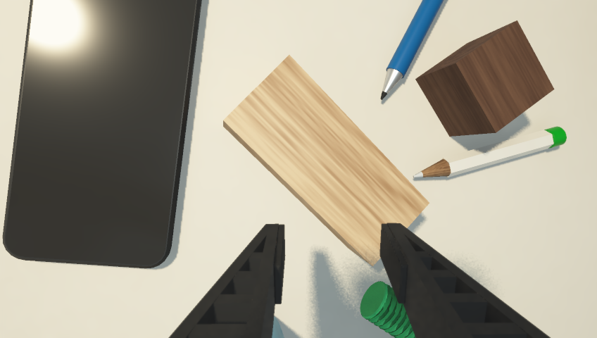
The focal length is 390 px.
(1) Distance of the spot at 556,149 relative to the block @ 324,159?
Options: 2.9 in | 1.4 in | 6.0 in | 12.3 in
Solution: 6.0 in
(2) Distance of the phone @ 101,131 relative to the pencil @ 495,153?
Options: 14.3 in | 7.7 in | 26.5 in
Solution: 7.7 in
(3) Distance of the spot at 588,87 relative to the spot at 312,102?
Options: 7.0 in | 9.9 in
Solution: 7.0 in
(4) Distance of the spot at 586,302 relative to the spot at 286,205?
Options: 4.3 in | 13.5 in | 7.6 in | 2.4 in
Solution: 7.6 in
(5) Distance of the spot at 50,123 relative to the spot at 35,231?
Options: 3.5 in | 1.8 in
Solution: 1.8 in
